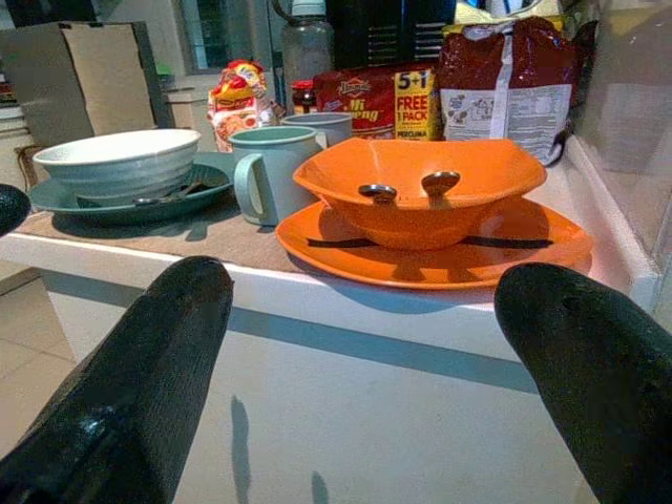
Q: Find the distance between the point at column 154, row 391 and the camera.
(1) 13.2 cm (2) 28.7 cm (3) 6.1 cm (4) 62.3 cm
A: 3
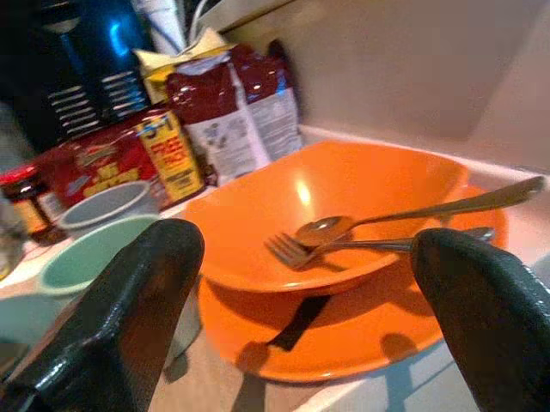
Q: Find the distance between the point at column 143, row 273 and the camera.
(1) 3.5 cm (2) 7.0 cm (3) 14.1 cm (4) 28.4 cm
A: 2
